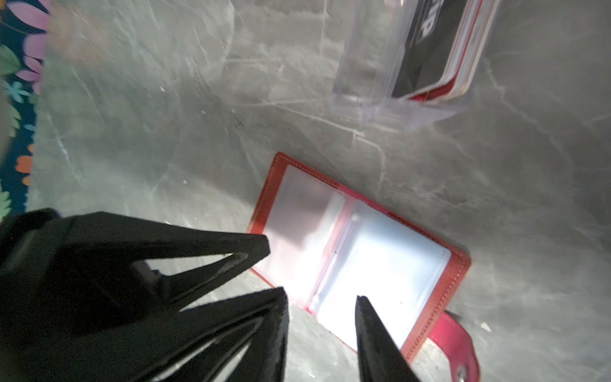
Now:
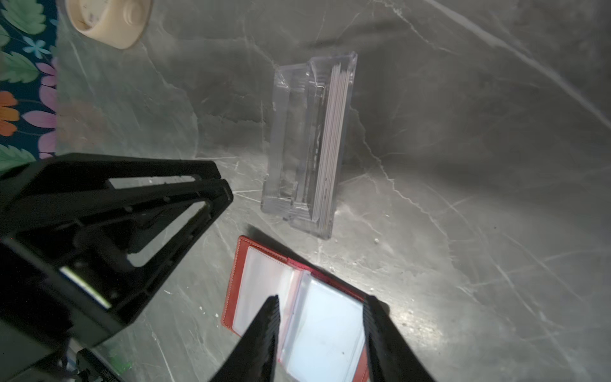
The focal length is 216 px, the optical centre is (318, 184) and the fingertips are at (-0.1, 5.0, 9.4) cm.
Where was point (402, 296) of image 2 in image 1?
[490, 238]
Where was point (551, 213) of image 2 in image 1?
out of view
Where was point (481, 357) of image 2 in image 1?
[595, 319]
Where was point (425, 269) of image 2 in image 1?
[531, 205]
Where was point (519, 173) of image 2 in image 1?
out of view
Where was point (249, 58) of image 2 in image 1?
out of view
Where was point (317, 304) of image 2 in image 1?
[373, 241]
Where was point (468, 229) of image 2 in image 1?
[606, 155]
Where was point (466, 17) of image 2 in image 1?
out of view
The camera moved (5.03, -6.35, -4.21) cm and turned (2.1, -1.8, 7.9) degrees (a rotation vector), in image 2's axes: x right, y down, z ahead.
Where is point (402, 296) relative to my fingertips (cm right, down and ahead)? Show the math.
Same point in image 1: (490, 238)
Lens distortion: small
With the camera's turn undone = (490, 238) rotated by (-2.1, 1.8, -7.9) degrees = (509, 222)
Disparity in x = 509 − 402 = 107 px
Pixels from centre = 509 − 318 = 191 px
Depth = (focal length × move right − pixels from centre × move ahead) ÷ disparity = (216 × 5.03 − 191 × (-4.21)) ÷ 107 = (1086.48 − (-804.11)) ÷ 107 = 1890.59 ÷ 107 = 17.7 cm
Right of the camera ≈ 6.8 cm
Down from the camera ≈ 8.6 cm
Offset = (right, down, depth) − fingertips = (6.8, 8.6, 17.7) − (-0.1, 5.0, 9.4) = (6.9, 3.6, 8.3) cm
Between the fingers? no
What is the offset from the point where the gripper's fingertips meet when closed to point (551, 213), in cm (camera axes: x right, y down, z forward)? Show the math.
Same point in image 1: out of view, so can't triangulate
Depth ≈ 13.7 cm
Right of the camera ≈ 14.9 cm
Down from the camera ≈ 1.7 cm
Offset = (right, down, depth) − fingertips = (14.9, 1.7, 13.7) − (-0.1, 5.0, 9.4) = (15.0, -3.3, 4.3) cm
Between the fingers? no
